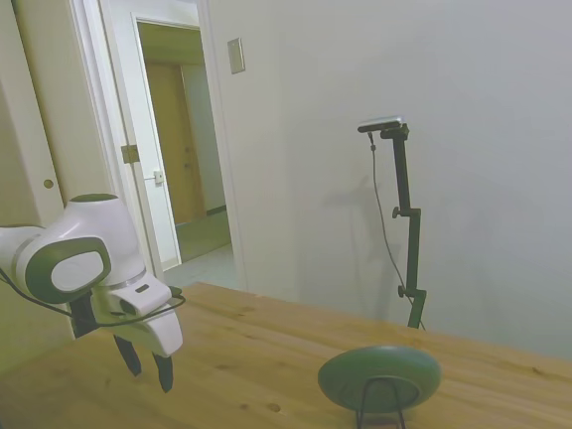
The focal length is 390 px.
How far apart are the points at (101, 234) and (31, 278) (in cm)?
10.6
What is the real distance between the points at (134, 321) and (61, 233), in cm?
18.6
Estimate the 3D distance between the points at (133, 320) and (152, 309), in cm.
6.8
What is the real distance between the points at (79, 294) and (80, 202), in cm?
13.0
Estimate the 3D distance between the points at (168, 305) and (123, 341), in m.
0.156
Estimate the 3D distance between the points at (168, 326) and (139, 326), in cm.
5.9
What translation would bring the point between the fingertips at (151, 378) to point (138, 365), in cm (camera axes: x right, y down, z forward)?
-3.0, -1.6, 2.3
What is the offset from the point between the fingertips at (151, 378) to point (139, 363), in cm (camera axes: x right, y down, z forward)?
-2.9, -1.9, 2.5
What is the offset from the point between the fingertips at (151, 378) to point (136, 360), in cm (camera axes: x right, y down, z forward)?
-3.3, -2.7, 1.9
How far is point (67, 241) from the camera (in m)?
0.519
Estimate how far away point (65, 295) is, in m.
0.517
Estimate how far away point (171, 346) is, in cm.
60.2
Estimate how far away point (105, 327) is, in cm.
70.1
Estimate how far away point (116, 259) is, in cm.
58.0
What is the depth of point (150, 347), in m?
0.621
